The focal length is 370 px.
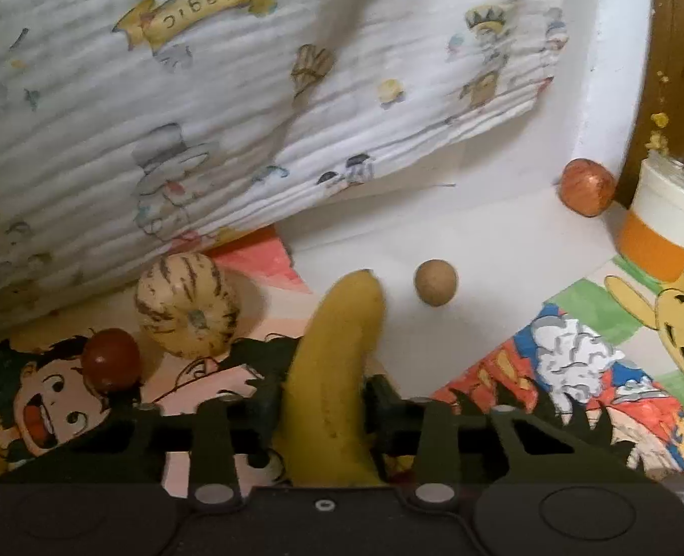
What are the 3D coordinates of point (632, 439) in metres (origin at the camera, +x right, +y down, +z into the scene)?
(0.155, 0.082, 0.141)

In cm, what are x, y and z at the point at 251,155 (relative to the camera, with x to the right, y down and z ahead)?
(-4.4, -6.1, 17.5)

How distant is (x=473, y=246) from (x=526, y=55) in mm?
154

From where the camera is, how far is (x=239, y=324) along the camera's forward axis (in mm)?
195

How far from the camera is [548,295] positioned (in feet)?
0.763

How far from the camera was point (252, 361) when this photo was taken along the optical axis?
179mm

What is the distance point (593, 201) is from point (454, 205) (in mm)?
166

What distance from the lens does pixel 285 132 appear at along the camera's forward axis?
181 millimetres

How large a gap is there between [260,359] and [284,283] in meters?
0.055

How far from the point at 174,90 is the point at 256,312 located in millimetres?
122

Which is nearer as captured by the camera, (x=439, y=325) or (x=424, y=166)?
(x=439, y=325)

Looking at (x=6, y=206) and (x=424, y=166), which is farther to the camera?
(x=424, y=166)

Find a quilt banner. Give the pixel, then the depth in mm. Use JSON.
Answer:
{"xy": [200, 13], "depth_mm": 117}

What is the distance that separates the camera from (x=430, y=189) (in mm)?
293

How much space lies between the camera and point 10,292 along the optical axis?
133 mm

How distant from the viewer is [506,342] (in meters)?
0.196

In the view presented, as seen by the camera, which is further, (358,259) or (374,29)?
(358,259)

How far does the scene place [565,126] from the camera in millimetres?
344
